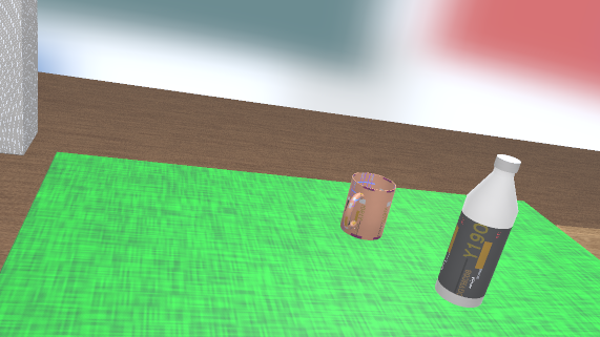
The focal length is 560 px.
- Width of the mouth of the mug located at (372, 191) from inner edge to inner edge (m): 0.068
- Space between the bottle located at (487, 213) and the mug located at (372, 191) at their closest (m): 0.129
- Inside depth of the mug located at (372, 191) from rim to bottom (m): 0.079
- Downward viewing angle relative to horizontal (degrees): 20
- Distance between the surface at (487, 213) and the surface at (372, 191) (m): 0.196
